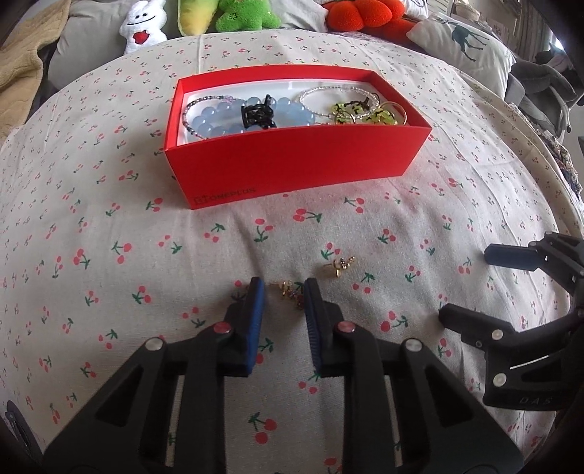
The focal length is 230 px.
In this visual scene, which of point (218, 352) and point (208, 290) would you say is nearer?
point (218, 352)

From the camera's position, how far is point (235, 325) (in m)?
0.079

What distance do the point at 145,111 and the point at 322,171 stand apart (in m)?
0.211

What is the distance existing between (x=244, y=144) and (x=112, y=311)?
0.121m

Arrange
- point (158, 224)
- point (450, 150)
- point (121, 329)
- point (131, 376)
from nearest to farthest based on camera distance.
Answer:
point (131, 376)
point (121, 329)
point (158, 224)
point (450, 150)

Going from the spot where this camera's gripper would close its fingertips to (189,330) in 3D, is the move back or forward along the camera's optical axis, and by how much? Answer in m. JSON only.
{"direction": "back", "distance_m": 0.031}

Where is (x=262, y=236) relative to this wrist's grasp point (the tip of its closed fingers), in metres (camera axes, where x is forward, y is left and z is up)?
(0.003, 0.011, 0.031)

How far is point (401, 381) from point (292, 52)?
0.385 metres

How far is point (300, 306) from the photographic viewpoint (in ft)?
0.375

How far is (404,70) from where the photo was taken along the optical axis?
307mm

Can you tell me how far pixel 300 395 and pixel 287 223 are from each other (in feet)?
0.325

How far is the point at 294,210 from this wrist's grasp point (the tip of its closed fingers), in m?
0.050

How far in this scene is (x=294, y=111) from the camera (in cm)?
14.2

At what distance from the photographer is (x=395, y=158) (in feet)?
0.492

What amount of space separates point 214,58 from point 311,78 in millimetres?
196

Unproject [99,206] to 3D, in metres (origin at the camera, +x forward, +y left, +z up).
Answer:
(0.129, 0.140, 0.017)

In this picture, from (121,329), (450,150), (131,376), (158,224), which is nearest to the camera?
(131,376)

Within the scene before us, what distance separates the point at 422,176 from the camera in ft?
0.565

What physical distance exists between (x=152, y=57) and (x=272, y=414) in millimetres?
457

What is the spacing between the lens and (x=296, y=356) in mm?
100

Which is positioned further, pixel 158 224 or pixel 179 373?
pixel 158 224

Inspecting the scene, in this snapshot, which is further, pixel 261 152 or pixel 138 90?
pixel 138 90

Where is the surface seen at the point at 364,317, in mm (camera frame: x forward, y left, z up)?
(110, -45, -48)

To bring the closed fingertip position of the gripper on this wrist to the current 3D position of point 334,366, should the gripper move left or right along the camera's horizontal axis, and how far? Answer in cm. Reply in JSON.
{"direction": "right", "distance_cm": 1.8}

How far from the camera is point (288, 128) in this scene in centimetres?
10.8

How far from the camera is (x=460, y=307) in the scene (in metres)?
0.096

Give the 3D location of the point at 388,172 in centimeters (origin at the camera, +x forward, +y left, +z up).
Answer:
(16.3, -8.6, 4.6)
